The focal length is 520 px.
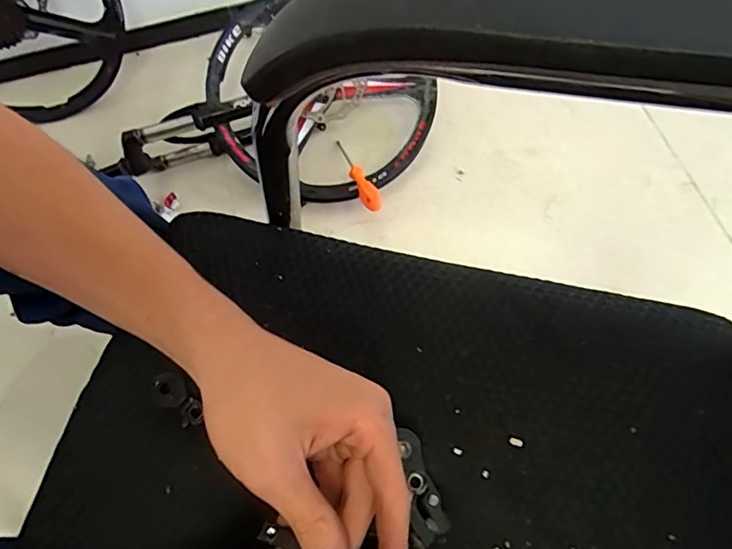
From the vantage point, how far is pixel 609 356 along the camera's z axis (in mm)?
351

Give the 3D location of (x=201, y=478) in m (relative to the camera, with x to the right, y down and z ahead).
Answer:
(-0.102, 0.126, 0.322)

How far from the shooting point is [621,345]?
353 mm

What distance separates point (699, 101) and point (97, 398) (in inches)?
15.13

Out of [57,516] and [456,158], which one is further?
[456,158]

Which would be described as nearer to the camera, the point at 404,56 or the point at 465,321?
the point at 404,56

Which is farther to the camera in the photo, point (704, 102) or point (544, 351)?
point (544, 351)

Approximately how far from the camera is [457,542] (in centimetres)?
31.2

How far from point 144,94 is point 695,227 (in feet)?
3.631

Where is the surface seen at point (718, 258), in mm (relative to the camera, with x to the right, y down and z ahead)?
(585, -26, 864)

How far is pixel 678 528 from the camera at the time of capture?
0.311m

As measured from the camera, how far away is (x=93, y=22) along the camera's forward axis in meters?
0.919

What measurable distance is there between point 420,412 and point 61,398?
740mm

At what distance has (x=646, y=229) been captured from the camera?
894 millimetres

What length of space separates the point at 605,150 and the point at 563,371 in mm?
761

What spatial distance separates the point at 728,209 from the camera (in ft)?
3.001

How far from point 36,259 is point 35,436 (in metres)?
0.703

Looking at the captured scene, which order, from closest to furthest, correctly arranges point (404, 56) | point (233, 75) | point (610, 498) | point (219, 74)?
1. point (404, 56)
2. point (610, 498)
3. point (219, 74)
4. point (233, 75)

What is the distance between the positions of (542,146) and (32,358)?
0.963 m

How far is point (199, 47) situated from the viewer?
1.093 m

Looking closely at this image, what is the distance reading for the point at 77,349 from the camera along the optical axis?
0.868m

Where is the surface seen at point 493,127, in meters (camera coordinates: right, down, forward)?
(0.244, -0.280, 0.995)

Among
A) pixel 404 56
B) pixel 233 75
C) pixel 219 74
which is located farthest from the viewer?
pixel 233 75
